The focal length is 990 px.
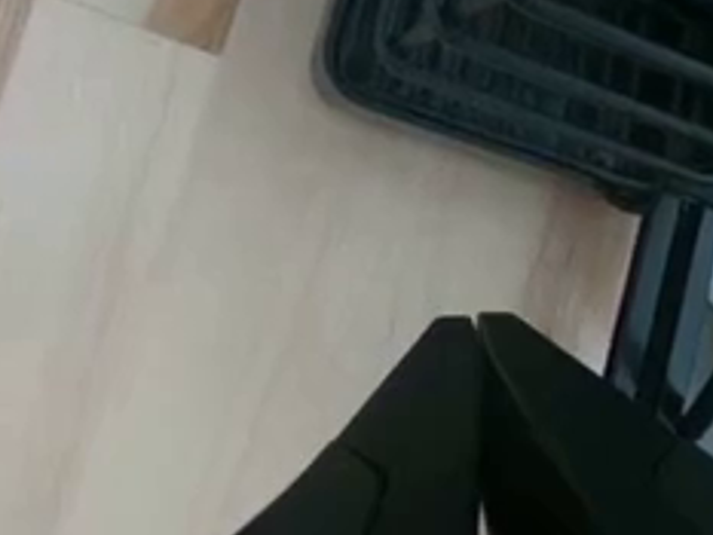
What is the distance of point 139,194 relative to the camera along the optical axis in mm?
183

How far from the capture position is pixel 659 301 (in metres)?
0.214

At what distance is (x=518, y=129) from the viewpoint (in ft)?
0.626

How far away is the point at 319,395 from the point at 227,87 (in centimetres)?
6.1

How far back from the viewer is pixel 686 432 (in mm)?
215

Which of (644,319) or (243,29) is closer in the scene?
(243,29)

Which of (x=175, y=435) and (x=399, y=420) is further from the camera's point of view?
(x=175, y=435)

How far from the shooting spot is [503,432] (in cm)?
8.6

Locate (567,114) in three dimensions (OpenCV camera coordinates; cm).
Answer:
(4.0, -2.9, 18.5)

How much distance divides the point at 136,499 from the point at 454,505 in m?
0.128

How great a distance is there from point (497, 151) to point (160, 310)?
0.072 m

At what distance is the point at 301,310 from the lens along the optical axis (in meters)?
0.192

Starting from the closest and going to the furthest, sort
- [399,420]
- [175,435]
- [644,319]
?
[399,420]
[175,435]
[644,319]

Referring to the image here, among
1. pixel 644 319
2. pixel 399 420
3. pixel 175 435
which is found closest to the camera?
pixel 399 420

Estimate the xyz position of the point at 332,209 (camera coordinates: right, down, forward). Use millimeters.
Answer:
(-5, -12, 194)

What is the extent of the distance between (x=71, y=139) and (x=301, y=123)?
0.043 meters

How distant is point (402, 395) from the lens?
0.276 feet

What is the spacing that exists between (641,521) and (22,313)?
13.7 centimetres

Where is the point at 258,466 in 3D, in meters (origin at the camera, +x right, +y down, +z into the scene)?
(-0.018, 0.036, 0.189)

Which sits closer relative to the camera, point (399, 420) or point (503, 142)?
point (399, 420)

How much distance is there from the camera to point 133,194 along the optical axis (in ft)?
0.598

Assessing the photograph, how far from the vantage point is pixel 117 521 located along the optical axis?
0.595ft
